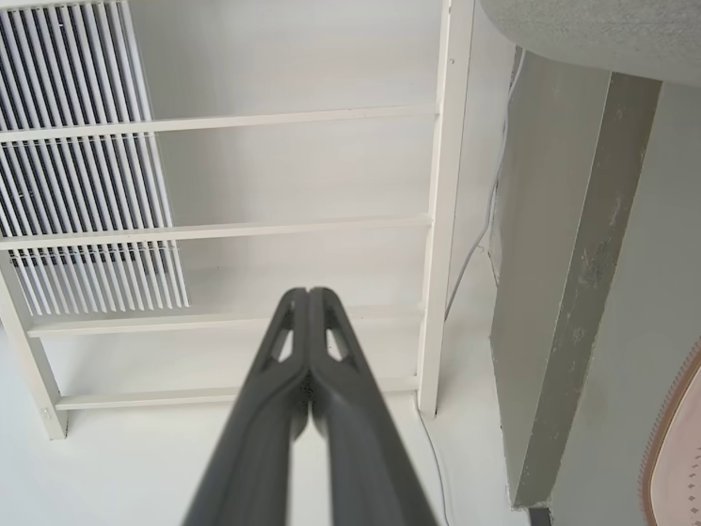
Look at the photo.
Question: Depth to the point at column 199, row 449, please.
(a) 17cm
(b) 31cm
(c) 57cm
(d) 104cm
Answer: d

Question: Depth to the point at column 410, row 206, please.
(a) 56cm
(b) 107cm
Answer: b

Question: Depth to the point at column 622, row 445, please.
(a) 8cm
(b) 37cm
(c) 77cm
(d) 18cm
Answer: c

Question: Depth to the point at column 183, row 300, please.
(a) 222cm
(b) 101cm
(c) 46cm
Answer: b

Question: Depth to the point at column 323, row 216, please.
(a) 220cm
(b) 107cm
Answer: b

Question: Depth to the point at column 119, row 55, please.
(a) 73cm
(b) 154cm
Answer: a

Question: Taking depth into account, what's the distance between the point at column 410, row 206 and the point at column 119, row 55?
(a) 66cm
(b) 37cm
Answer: a

